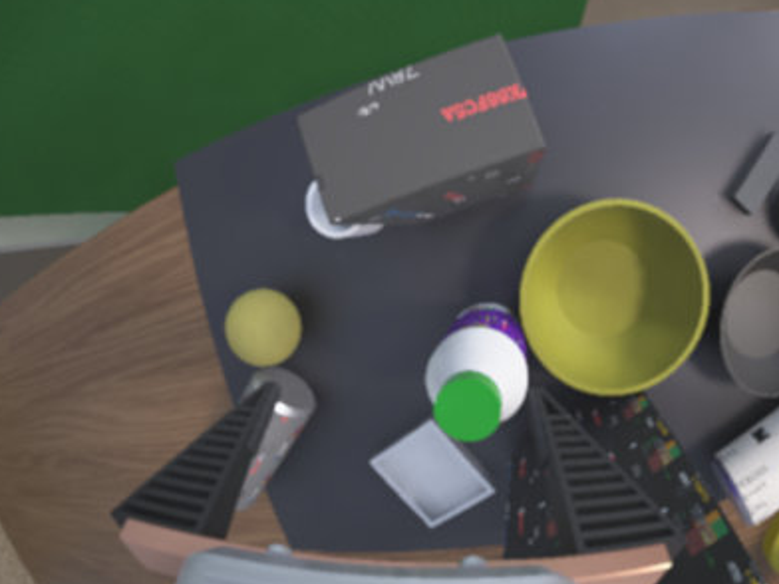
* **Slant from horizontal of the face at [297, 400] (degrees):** 89
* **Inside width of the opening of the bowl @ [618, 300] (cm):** 11.0
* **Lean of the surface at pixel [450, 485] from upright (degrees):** 90
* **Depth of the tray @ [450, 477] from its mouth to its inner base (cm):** 1.0
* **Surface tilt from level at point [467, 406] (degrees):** 0
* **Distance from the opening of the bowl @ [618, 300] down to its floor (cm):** 4.8
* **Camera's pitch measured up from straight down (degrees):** 18
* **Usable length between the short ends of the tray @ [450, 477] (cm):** 6.9
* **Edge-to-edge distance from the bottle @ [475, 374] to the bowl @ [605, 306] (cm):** 0.4
